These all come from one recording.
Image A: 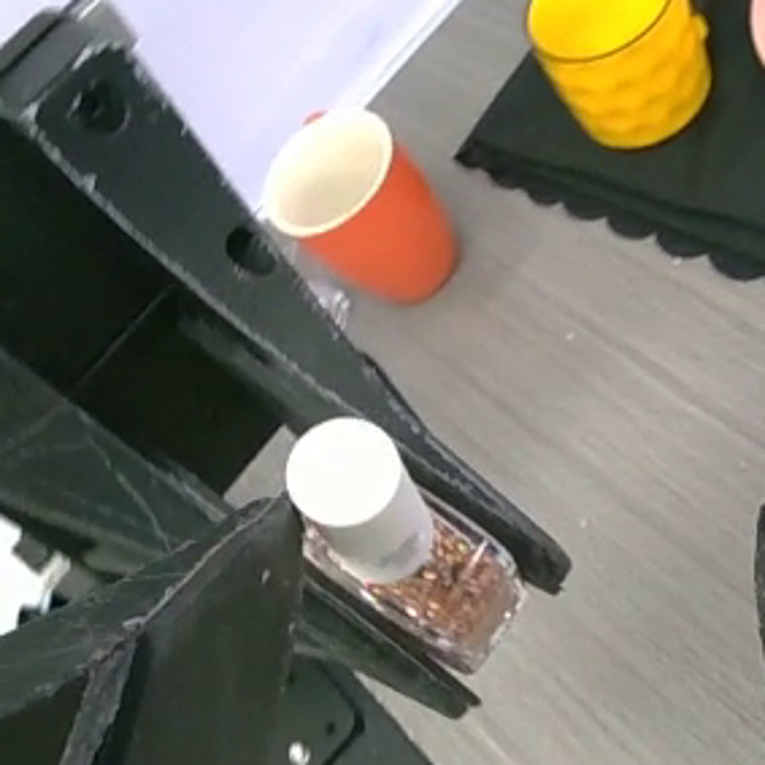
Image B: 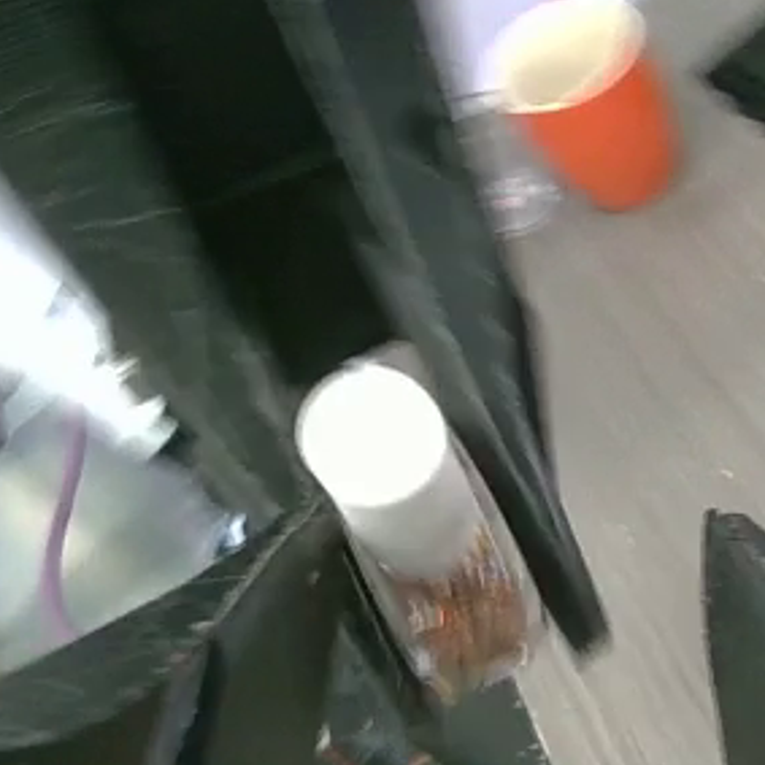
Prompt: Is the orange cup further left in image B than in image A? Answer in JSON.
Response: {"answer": "no"}

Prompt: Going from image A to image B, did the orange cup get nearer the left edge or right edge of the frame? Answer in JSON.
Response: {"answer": "right edge"}

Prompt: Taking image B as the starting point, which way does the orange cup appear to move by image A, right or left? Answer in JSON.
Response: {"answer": "left"}

